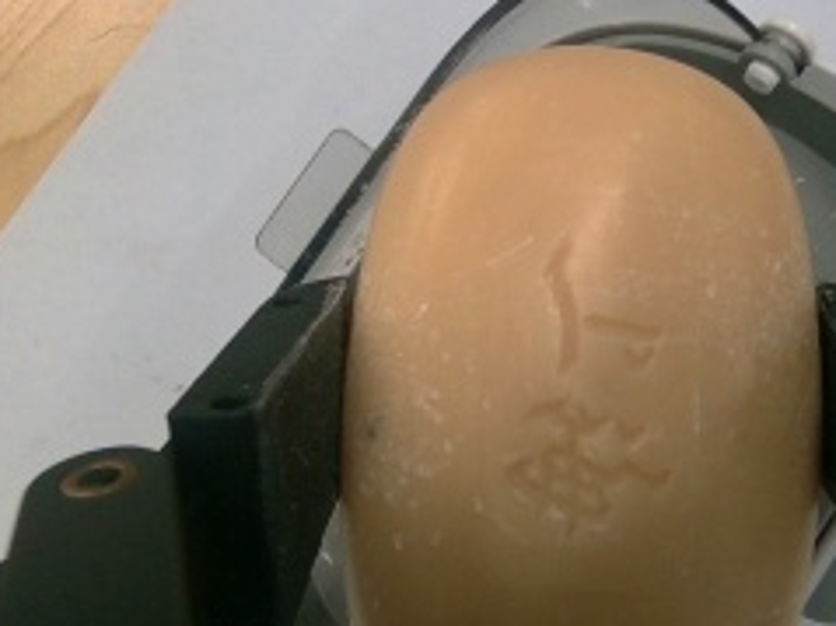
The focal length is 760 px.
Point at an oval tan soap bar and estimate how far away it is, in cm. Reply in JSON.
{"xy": [582, 410], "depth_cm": 7.6}
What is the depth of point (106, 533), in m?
0.063
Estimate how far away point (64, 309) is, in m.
0.169
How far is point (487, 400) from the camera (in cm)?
7.7
